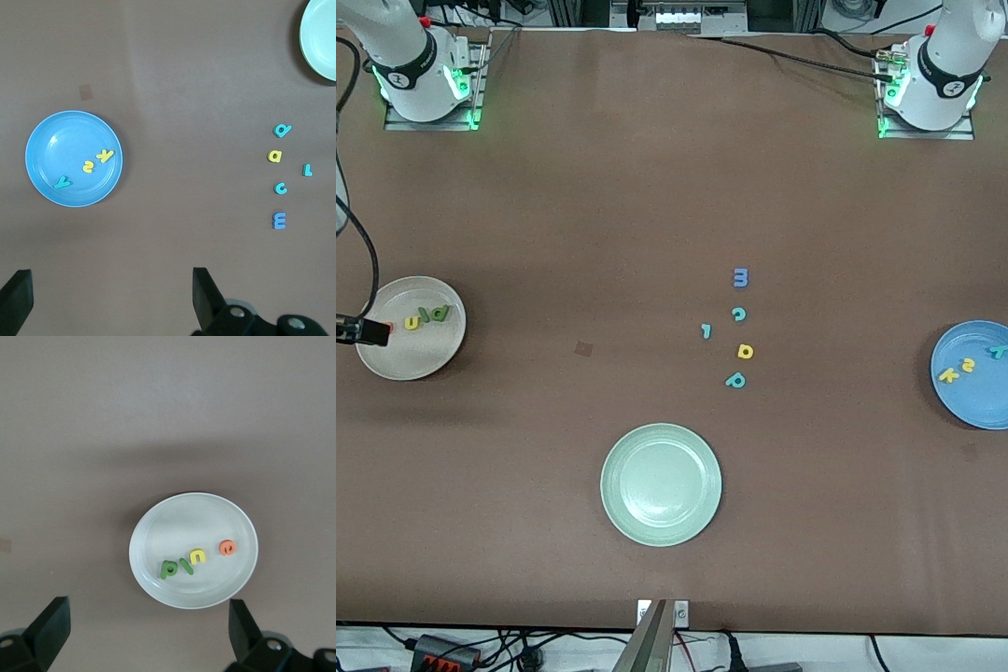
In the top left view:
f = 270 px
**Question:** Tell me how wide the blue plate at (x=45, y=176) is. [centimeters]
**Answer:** 19.8

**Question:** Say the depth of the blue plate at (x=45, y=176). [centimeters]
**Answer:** 57.3

